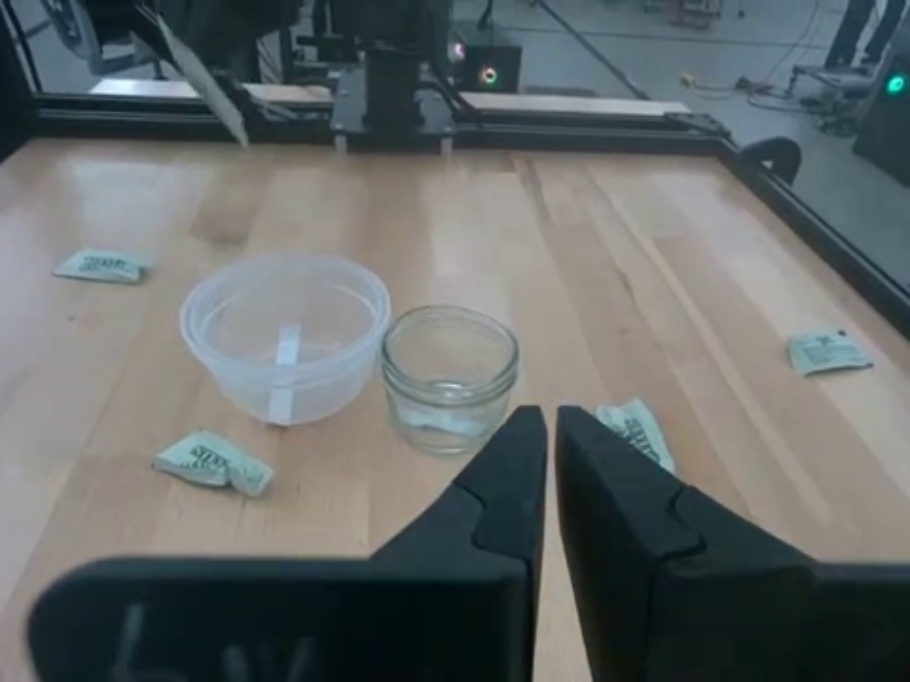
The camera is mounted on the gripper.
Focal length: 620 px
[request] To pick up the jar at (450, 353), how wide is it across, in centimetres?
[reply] about 6.4 centimetres
